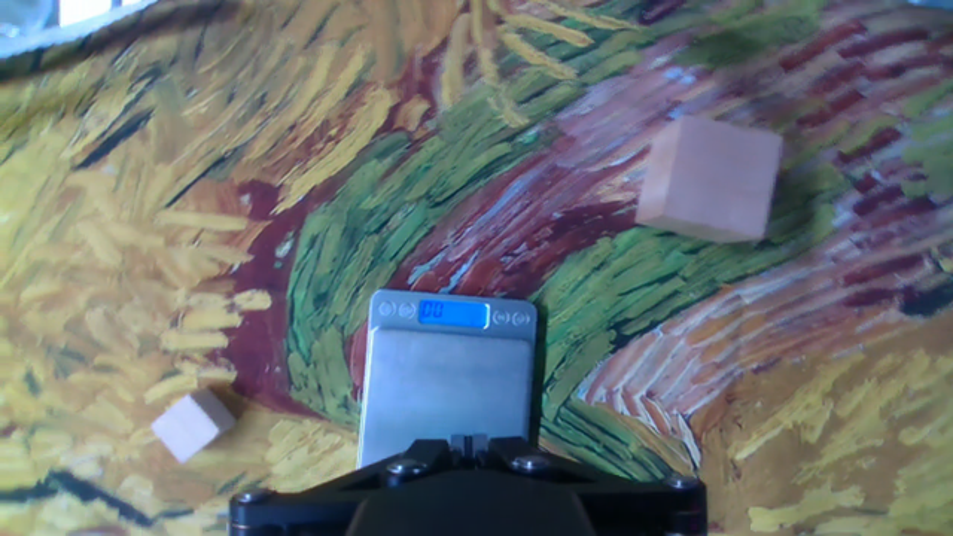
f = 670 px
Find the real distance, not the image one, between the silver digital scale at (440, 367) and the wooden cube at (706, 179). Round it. approx. 19 cm
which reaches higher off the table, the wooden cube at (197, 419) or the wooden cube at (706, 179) the wooden cube at (706, 179)
